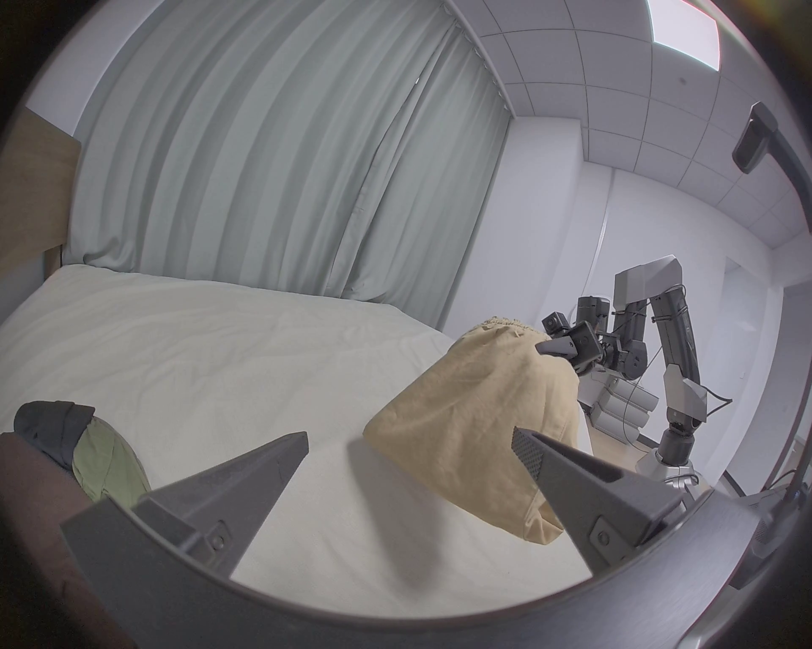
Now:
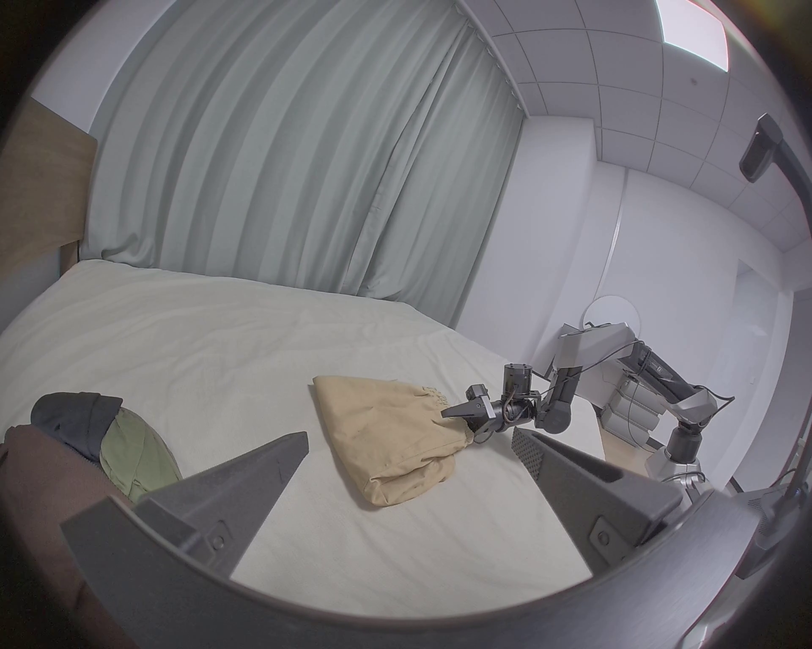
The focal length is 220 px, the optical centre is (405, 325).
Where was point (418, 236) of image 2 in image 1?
[402, 237]
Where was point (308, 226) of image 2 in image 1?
[290, 228]
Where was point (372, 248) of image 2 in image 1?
[355, 250]
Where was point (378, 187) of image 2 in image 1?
[361, 188]
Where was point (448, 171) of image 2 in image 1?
[433, 172]
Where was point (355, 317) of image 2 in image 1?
[336, 320]
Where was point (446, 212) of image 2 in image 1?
[431, 213]
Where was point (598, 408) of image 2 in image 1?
[586, 406]
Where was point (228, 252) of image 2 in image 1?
[208, 255]
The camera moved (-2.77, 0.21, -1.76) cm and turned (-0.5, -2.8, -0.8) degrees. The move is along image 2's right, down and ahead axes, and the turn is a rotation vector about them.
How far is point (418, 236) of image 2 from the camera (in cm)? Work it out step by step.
Match in image 1: (402, 237)
Lens distortion: small
Without the rotation = (402, 237) rotated by (0.5, 2.8, 0.8) degrees = (414, 235)
Disparity in x = 414 - 418 = -4 px, too small to triangulate
Depth by eye ≈ 152.5 cm
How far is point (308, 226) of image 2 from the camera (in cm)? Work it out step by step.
Match in image 1: (290, 228)
Lens distortion: too large to triangulate
Depth by eye ≈ 99.6 cm
